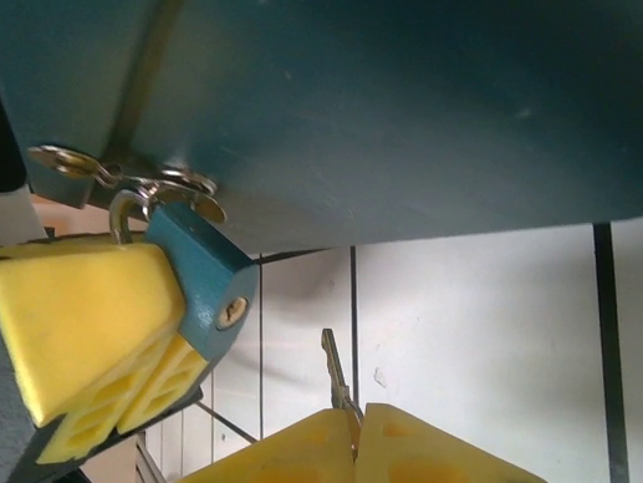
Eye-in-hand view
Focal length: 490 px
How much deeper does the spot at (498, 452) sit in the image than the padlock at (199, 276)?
The spot at (498, 452) is 2.2 centimeters farther back.
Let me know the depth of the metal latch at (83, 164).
9.8 centimeters.
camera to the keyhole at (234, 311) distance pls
Its depth is about 10.4 centimeters.
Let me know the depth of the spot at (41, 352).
Approximately 9.7 centimeters.
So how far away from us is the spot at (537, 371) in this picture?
The depth is 11.0 centimeters.
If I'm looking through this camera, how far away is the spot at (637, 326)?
Its depth is about 9.0 centimeters.
